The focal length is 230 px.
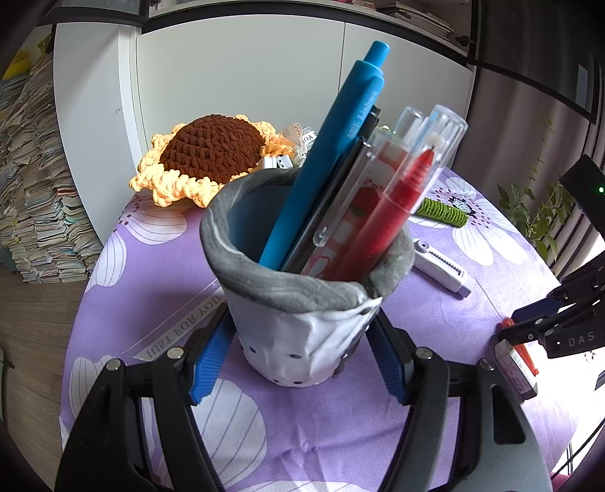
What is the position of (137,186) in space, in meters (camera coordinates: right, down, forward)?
(-0.181, -0.066, 0.199)

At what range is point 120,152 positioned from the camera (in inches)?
16.08

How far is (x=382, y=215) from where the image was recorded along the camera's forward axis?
6.1 centimetres

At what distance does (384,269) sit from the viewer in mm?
60

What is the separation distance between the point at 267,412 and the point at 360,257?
104mm

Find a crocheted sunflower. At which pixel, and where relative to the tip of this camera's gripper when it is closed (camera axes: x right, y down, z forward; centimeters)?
(204, 155), offset (-10.3, -13.0, 8.1)

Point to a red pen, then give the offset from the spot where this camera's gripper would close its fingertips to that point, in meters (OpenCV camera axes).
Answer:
(389,212), offset (0.023, -0.044, -0.071)

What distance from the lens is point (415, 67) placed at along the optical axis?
483mm

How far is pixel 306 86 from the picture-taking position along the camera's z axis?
1.620 ft

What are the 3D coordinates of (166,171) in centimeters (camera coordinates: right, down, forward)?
(-14.9, -8.2, 21.0)

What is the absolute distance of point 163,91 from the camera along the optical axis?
39.9 cm

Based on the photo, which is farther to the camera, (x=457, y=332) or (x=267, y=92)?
(x=267, y=92)

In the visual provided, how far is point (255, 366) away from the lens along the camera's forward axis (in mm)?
110

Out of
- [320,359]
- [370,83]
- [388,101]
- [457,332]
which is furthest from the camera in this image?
[388,101]

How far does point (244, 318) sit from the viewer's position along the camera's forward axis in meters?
0.069

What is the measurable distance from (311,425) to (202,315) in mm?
104

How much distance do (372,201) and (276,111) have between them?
581 millimetres

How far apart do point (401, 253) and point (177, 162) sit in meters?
0.239

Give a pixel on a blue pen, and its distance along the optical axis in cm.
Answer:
[332, 151], 6.6 cm

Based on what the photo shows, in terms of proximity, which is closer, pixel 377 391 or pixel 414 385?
pixel 414 385
